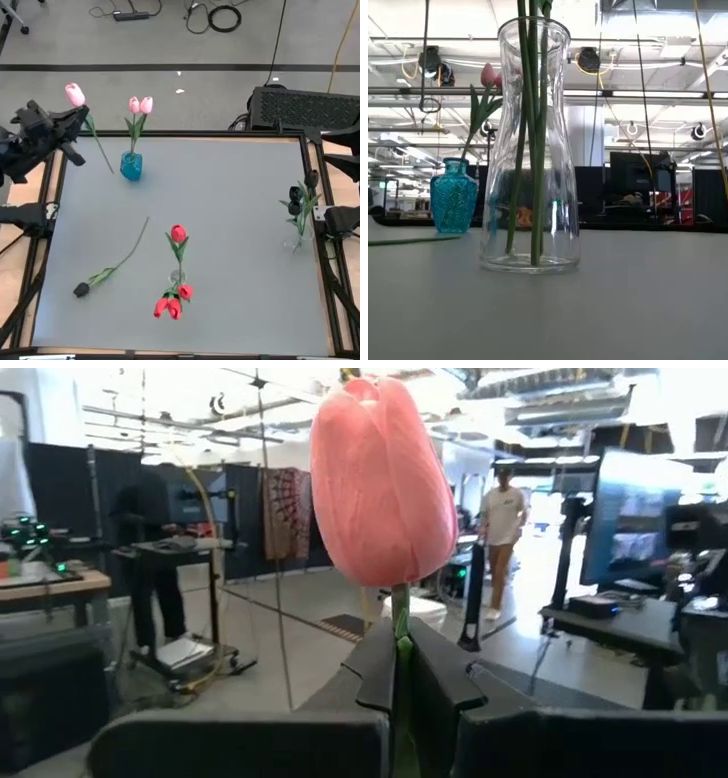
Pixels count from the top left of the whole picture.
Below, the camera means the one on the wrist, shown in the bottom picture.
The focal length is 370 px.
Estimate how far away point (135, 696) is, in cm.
234.6
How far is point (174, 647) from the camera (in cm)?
273.1
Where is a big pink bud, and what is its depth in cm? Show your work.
Location: (382, 482)
Edge pixels: (314, 499), (439, 464)
Apparent size = √((439 − 314)² + (499 − 464)²) = 130 px
True size ≈ 2.9 cm
Distance from the camera = focal length × true size / apparent size = 370 × 2.9 / 130 = 8.3 cm
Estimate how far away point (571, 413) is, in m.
4.507
